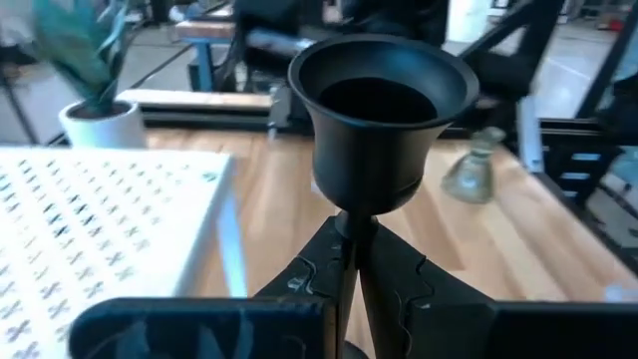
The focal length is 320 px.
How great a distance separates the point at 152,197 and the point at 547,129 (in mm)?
664

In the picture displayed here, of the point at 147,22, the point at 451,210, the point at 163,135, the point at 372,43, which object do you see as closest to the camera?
the point at 372,43

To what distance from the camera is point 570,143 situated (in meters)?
0.573

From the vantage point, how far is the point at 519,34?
0.500 meters

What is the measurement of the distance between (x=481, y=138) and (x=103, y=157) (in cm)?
41.1

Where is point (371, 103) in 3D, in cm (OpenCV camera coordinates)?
(1.4, -2.2, 9.1)

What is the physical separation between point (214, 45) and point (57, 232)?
1.697 m

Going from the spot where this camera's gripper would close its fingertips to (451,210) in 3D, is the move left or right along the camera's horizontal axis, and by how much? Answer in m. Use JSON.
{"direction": "right", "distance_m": 0.159}

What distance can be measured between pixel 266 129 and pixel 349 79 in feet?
1.675

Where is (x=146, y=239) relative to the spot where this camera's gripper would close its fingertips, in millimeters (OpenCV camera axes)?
(-89, 7, 36)

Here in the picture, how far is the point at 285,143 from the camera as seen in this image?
55.1 centimetres

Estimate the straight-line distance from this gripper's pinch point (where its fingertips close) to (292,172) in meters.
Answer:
0.373

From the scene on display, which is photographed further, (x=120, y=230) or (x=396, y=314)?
(x=120, y=230)

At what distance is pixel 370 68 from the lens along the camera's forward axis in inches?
3.43

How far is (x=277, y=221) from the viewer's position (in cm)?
38.8

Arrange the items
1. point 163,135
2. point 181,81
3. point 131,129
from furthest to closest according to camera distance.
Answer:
point 181,81 → point 163,135 → point 131,129

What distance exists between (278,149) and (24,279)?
421 mm

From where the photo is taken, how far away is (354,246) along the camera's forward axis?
9.2cm

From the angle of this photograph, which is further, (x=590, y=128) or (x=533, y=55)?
(x=590, y=128)

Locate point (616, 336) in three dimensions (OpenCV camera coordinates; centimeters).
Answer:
(3.3, 1.7, 3.6)

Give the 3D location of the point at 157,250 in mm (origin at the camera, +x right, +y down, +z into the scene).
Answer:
(-72, 30, 140)

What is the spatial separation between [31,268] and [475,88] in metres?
0.171

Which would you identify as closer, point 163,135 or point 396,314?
point 396,314

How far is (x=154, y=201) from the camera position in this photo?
0.167 metres

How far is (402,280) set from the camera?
2.56 inches

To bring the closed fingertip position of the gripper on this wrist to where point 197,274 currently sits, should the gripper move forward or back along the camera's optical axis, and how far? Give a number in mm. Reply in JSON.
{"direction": "forward", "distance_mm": 32}

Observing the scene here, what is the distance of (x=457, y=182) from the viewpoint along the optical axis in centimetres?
44.7
